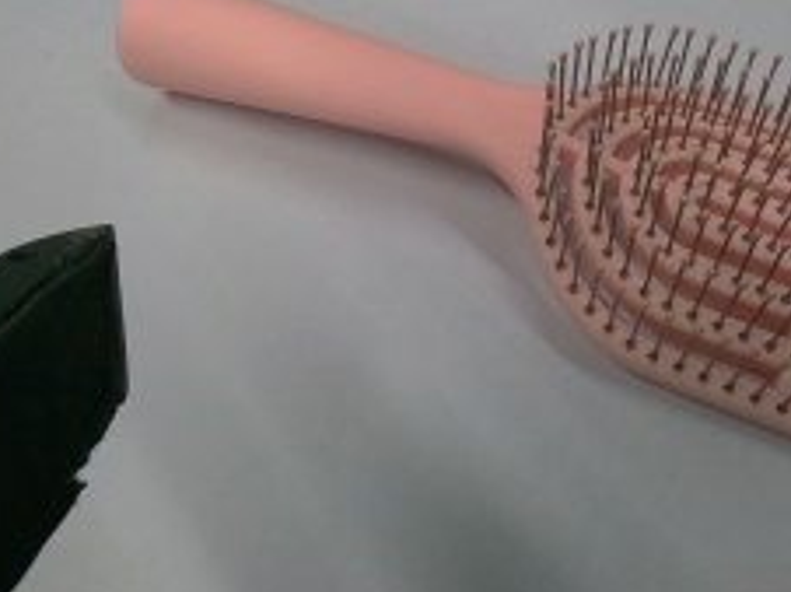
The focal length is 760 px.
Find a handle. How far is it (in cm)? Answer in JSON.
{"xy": [211, 43], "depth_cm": 17.7}
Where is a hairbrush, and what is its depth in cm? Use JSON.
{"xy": [719, 173], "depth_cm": 16.3}
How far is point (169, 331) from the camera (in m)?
0.16
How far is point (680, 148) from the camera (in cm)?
16.6
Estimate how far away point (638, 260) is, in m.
0.15
